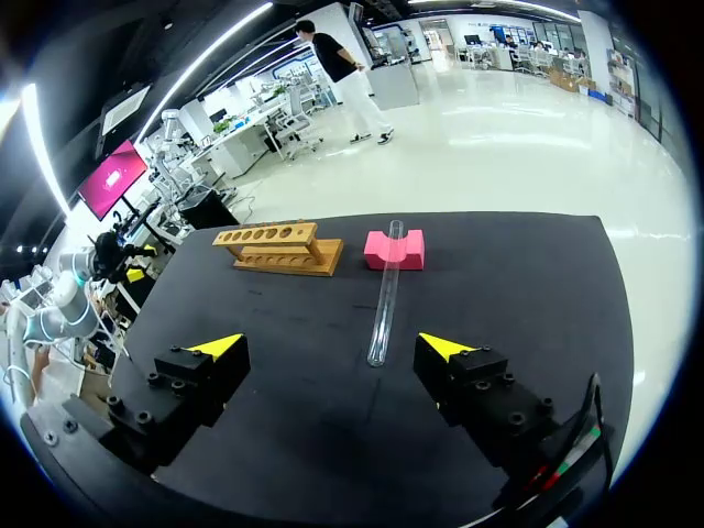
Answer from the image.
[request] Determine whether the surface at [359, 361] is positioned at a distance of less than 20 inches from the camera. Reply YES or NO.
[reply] YES
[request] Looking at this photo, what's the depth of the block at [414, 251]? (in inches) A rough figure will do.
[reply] 11 inches or so.
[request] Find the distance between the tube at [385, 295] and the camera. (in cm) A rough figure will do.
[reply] Looks like 30 centimetres.
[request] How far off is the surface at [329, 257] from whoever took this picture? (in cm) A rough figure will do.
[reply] Somewhere near 37 centimetres.
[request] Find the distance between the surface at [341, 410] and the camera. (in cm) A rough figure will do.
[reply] 23 centimetres or so.
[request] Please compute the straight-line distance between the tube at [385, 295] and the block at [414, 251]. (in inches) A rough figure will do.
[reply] Roughly 3 inches.
